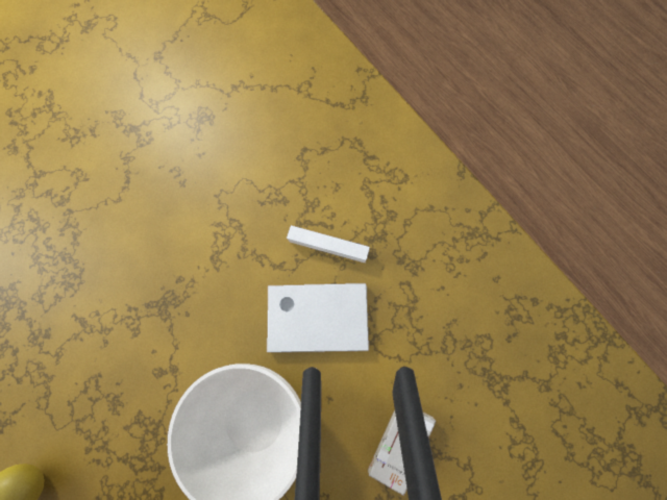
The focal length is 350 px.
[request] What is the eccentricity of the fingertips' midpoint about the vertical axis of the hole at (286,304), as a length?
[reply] Approx. 0.060 meters
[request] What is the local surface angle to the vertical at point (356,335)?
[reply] Approx. 90°
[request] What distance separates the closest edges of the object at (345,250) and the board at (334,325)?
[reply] Approx. 0.017 meters
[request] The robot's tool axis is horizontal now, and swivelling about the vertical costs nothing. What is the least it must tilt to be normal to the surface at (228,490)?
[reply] Approx. 23°
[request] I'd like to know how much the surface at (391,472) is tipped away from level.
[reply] Approx. 0°
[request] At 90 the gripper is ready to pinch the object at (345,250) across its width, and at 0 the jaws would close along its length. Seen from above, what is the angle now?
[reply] Approx. 17°
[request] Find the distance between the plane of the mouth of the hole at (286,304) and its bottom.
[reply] Approx. 0.007 meters
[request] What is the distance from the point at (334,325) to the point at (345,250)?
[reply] Approx. 0.055 meters
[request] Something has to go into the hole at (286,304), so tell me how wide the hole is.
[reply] Approx. 0.011 meters
